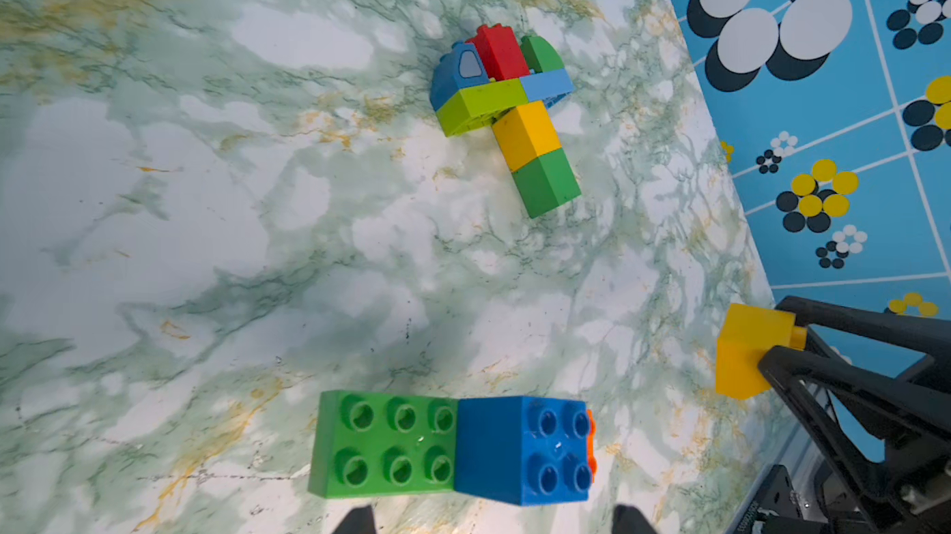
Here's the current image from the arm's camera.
If you crop this photo a little at a time from the top edge, which of the green square located at x=384, y=440 or the yellow square located at x=525, y=128 gets cut off first? -> the yellow square
Reading the picture upward from its lower edge, which comes last, the blue brick located at x=520, y=446 or the yellow square located at x=525, y=128? -> the yellow square
